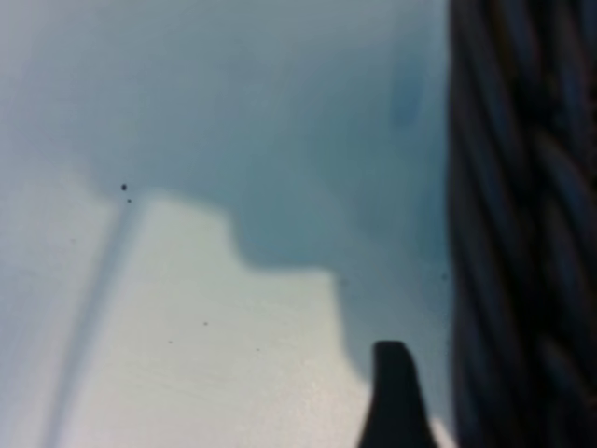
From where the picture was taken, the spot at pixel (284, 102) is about 0.10 m away.
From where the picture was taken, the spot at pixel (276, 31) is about 0.09 m away.
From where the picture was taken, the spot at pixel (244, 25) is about 0.09 m away.
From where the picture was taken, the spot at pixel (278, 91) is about 0.10 m away.
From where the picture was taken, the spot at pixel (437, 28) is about 0.10 m away.
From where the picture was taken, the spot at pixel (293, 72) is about 0.10 m away.
